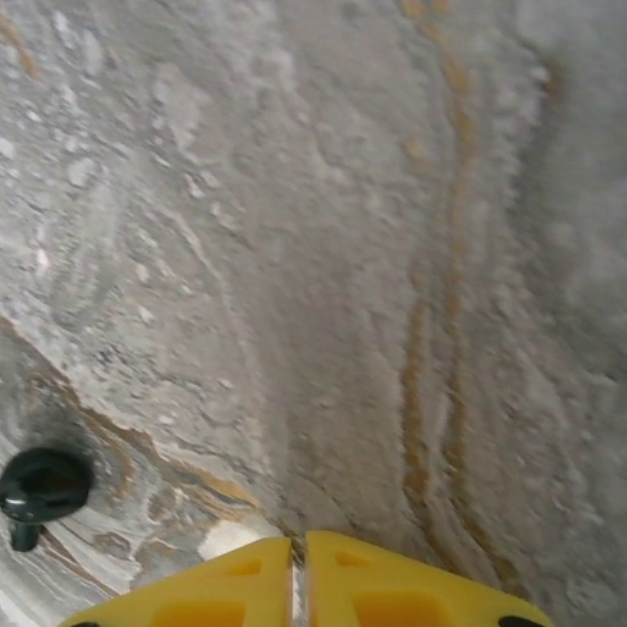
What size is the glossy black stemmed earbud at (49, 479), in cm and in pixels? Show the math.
Physical span ≈ 1.6 cm
Endpoints: (8, 515), (76, 457)
Apparent span = √((76 - 8)² + (515 - 457)²) = 89 px
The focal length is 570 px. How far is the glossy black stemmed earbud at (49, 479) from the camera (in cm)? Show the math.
Distance from the camera = focal length · physical span / apparent span = 570 · 1.6 / 89 = 10.2 cm
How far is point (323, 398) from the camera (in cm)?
8.4
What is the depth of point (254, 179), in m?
0.077
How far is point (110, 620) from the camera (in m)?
0.064
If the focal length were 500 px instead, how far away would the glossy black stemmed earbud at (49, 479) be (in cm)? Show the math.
Distance from the camera = focal length · physical span / apparent span = 500 · 1.6 / 89 = 9.0 cm
